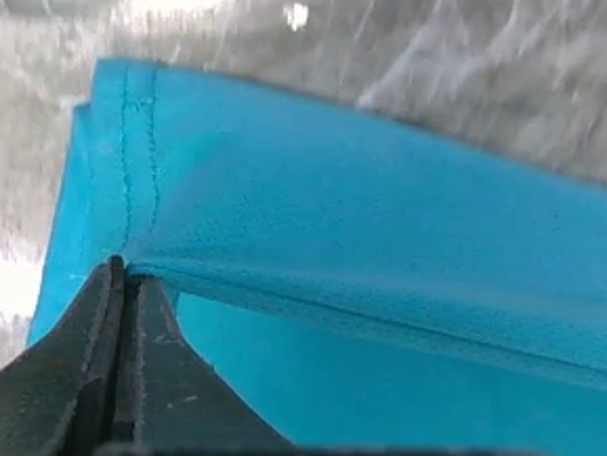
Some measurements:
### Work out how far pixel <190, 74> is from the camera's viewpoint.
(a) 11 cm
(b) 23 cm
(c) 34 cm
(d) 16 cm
(b)

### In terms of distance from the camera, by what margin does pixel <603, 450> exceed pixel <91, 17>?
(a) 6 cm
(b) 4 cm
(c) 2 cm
(b)

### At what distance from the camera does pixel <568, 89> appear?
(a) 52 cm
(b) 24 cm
(b)

